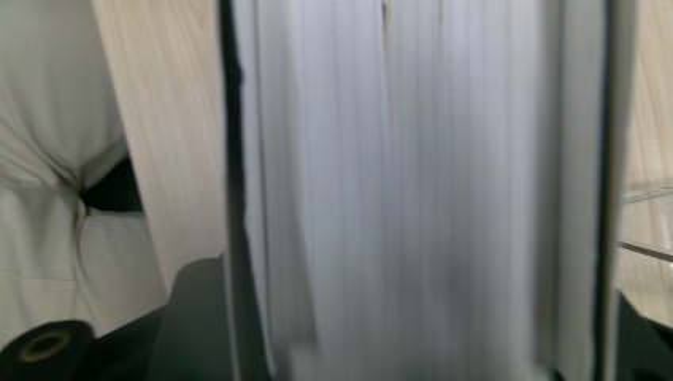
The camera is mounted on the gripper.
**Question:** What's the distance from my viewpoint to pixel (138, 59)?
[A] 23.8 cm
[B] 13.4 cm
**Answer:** [A] 23.8 cm

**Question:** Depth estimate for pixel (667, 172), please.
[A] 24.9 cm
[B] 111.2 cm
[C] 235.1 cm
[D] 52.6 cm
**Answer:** [A] 24.9 cm

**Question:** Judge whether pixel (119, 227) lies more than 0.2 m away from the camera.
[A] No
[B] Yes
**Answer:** [B] Yes

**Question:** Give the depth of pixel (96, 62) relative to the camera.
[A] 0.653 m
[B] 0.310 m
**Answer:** [B] 0.310 m

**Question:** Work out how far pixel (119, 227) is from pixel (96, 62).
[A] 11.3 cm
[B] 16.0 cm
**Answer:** [B] 16.0 cm

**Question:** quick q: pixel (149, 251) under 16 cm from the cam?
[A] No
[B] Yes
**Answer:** [A] No

